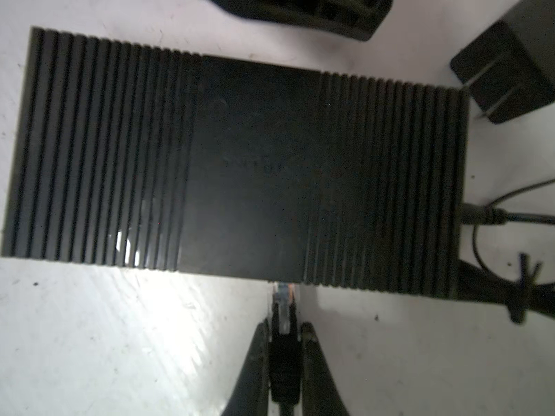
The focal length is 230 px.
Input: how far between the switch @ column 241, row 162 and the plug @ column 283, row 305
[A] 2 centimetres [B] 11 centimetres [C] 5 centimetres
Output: C
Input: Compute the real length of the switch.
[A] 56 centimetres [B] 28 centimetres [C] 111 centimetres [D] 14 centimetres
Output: D
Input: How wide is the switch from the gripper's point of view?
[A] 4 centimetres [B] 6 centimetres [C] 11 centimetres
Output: B
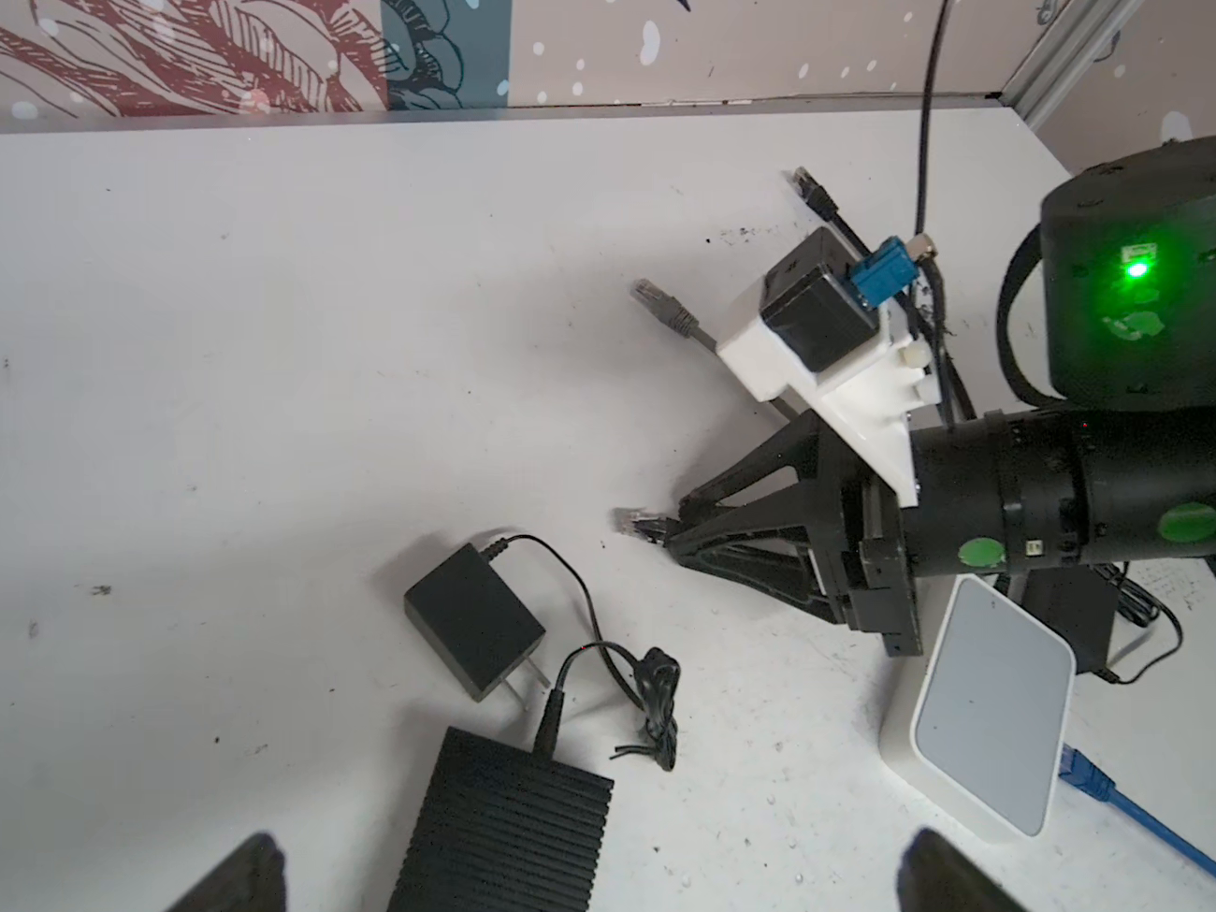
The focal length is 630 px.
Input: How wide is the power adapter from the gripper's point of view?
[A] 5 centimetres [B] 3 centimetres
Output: A
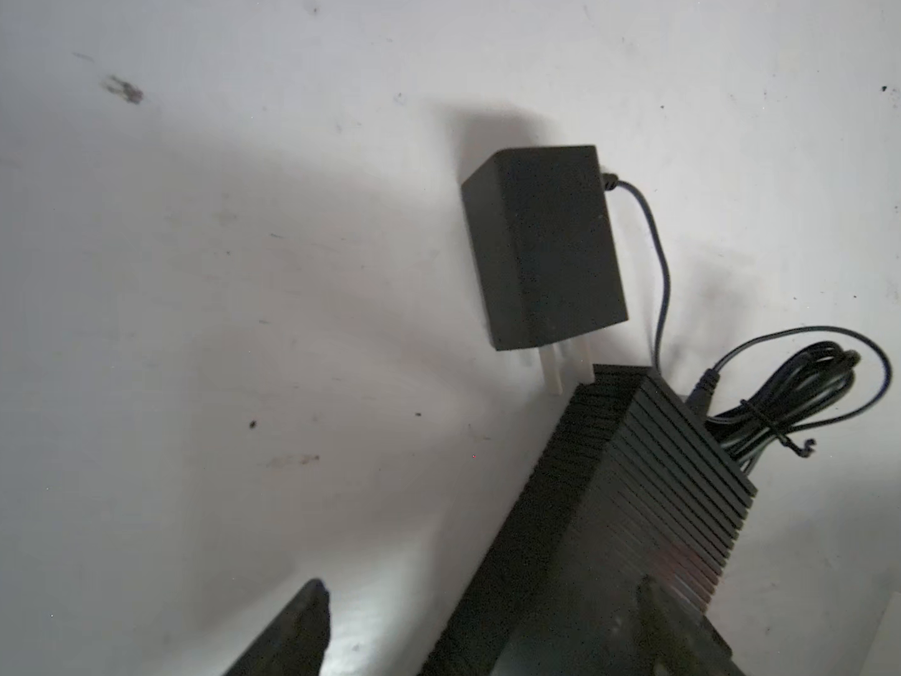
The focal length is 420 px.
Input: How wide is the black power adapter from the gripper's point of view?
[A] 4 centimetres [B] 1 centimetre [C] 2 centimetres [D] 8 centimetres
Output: A
